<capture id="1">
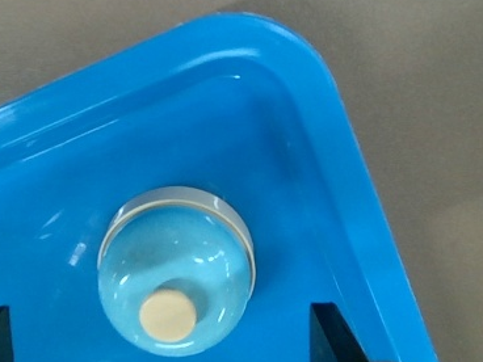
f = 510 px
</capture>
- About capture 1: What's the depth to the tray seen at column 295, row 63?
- 16.5 cm
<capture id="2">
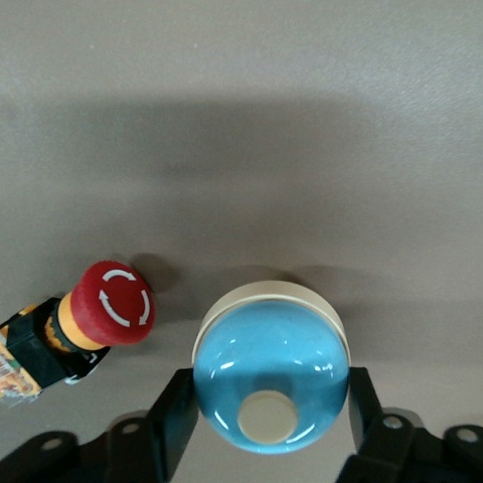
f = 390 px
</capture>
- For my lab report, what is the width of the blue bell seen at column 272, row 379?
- 5.6 cm
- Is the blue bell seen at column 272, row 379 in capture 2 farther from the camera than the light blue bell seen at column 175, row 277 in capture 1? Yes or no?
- No
